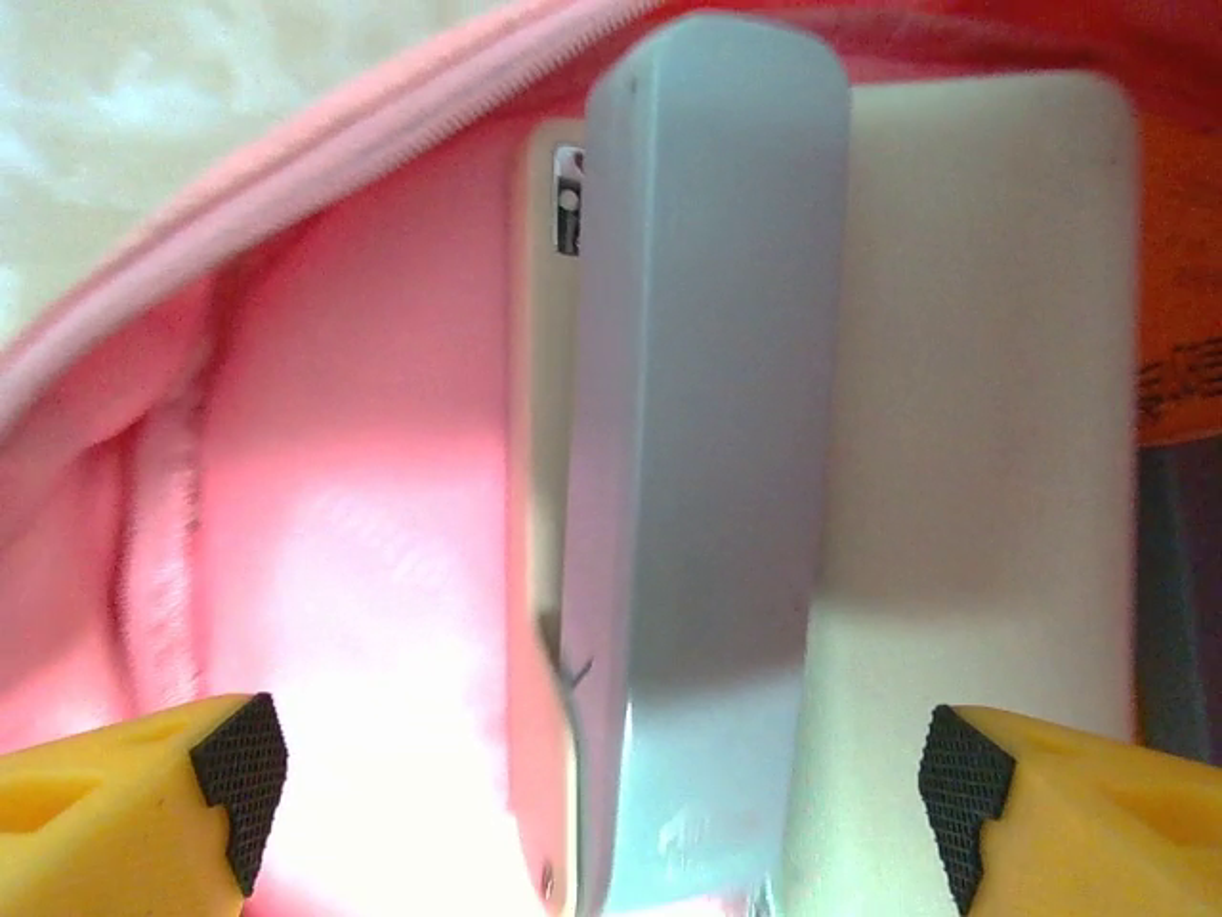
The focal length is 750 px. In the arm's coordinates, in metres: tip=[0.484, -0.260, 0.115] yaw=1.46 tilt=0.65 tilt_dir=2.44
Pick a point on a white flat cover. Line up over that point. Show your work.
White flat cover: at (984, 383)
Spot straight below the gripper: (461, 641)
Offset right in the picture ≈ 0.076 m
Offset up in the picture ≈ 0.053 m
Picture right, in the arm's axes = (cos(yaw), sin(yaw)) = (cos(1.46), sin(1.46)) = (0.111, 0.994)
Picture up, in the arm's axes = (-sin(yaw), cos(yaw)) = (-0.994, 0.111)
Move = offset right * picture right + offset up * picture up = 0.076 * (0.111, 0.994) + 0.053 * (-0.994, 0.111) = (-0.044, 0.081) m
Goal = tip + move = (0.484, -0.260) + (-0.044, 0.081) = (0.440, -0.179) m
Distance to move = sqrt((-0.044)^2 + 0.081^2) = 0.092 m
Lined up already (within 0.02 m)? 0.092 >= 0.02, so no
